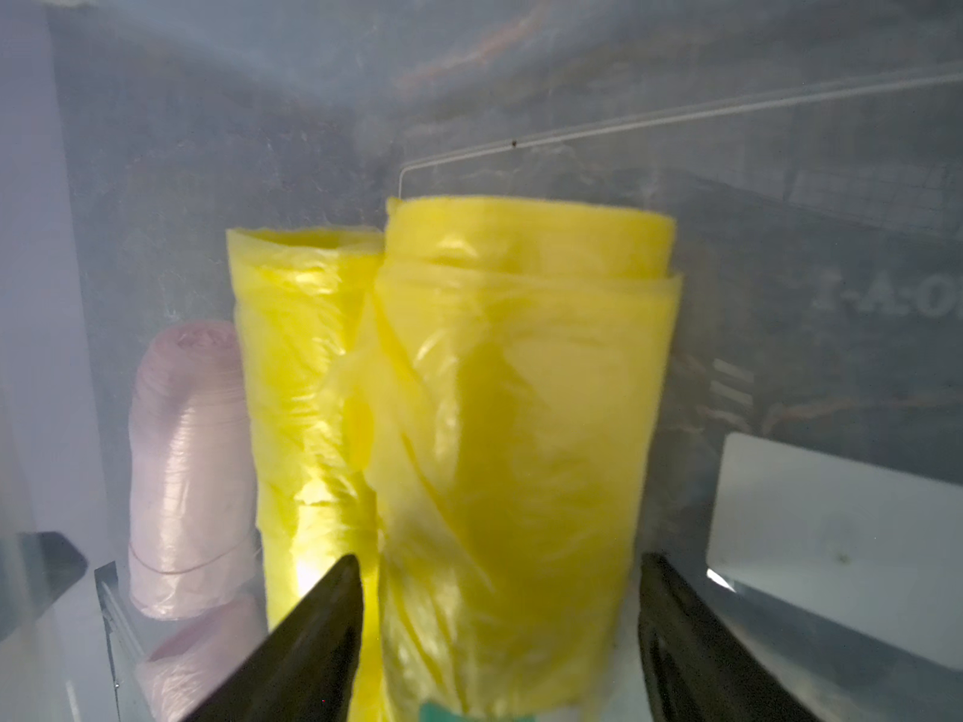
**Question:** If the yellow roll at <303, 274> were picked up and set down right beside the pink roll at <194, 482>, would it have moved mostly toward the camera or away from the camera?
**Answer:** away from the camera

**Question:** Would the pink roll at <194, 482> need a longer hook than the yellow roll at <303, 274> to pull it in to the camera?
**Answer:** yes

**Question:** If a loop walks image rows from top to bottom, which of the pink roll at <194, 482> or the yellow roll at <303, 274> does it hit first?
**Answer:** the yellow roll

